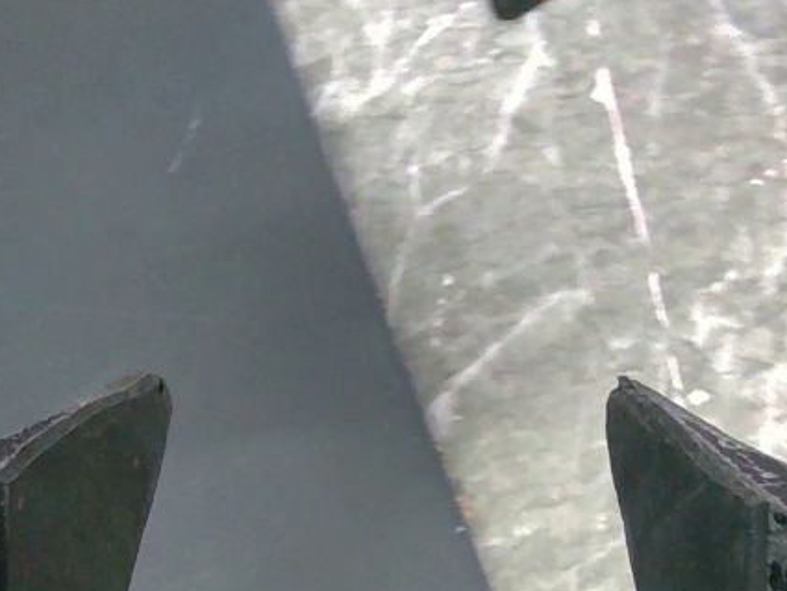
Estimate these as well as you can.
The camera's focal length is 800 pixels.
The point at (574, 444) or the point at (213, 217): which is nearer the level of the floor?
The point at (574, 444).
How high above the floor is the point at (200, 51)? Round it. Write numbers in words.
Four centimetres.
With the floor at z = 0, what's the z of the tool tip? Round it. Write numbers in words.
Twenty centimetres.
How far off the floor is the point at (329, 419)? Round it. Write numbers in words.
Four centimetres.
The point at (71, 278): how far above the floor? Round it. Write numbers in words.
Four centimetres.
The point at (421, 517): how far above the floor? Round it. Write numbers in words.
Four centimetres.
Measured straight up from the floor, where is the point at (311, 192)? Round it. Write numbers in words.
Four centimetres.
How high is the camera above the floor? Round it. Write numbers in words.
Thirty-five centimetres.
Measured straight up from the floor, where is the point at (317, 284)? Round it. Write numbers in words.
Four centimetres.
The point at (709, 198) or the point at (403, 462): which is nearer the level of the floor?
The point at (709, 198).
